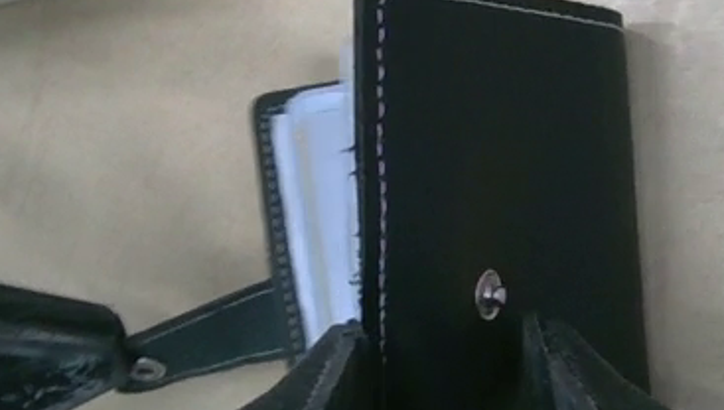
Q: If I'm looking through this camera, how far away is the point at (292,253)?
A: That's 8.1 in.
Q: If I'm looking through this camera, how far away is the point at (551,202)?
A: That's 5.9 in.
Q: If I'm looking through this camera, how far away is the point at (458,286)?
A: That's 5.4 in.
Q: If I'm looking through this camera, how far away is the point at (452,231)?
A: That's 5.4 in.
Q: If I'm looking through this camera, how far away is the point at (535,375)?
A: That's 4.6 in.
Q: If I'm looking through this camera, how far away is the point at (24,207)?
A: That's 12.6 in.
